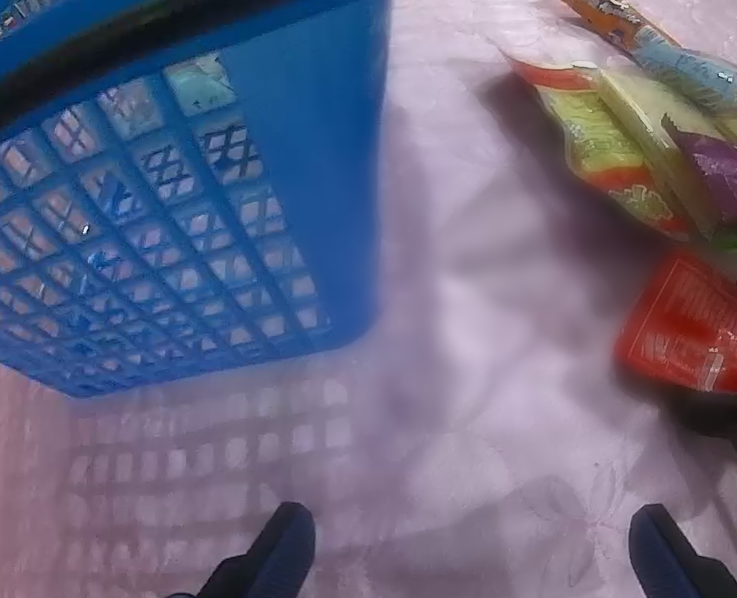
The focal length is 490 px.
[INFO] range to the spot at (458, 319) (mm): 162
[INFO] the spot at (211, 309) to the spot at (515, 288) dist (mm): 102
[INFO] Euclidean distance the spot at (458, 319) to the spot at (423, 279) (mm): 20
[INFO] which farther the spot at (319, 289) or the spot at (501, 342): spot at (501, 342)
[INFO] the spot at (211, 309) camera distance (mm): 136
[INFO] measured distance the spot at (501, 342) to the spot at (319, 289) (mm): 63
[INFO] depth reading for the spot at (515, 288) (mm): 166
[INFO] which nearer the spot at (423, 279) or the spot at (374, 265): spot at (374, 265)
